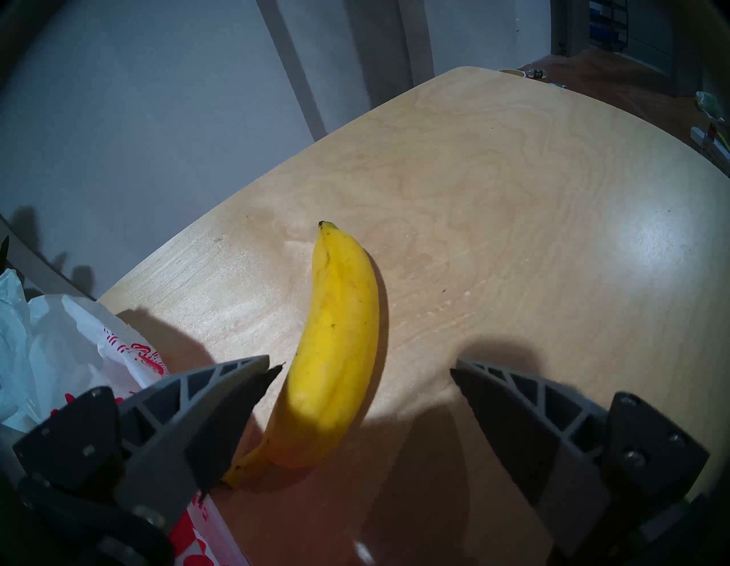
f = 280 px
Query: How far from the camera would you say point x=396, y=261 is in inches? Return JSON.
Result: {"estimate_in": 6.8}
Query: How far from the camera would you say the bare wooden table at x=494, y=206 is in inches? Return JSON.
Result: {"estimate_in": 7.0}
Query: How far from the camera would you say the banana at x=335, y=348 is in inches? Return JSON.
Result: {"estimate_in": 4.5}
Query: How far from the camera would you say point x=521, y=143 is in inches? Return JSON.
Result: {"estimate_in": 8.2}
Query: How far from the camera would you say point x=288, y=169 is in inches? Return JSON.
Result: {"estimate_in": 10.6}
